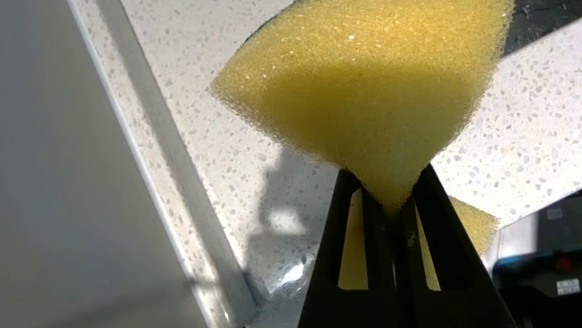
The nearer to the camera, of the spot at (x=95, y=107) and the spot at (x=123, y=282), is the spot at (x=123, y=282).
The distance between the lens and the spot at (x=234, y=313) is 262 mm.
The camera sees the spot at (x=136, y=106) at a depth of 283 mm.
